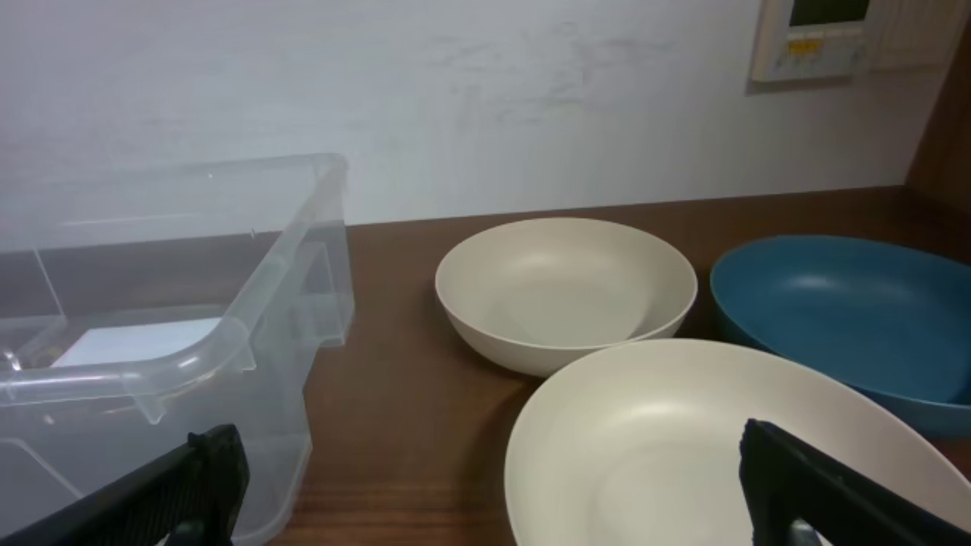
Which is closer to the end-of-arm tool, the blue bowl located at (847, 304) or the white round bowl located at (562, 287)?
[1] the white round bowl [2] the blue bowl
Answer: [1]
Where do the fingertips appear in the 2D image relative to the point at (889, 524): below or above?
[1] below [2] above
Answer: [2]
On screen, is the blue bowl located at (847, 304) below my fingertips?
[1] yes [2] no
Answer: [2]
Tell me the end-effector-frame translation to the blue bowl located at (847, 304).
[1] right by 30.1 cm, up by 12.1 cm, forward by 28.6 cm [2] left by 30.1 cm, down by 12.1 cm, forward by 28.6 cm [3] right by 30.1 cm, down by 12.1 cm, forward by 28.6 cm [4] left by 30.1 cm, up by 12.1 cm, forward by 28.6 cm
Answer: [3]
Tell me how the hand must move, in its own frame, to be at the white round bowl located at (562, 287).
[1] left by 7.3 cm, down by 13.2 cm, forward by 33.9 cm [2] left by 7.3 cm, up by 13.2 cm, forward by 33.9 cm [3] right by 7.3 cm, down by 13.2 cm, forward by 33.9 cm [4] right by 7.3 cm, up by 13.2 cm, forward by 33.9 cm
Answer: [3]
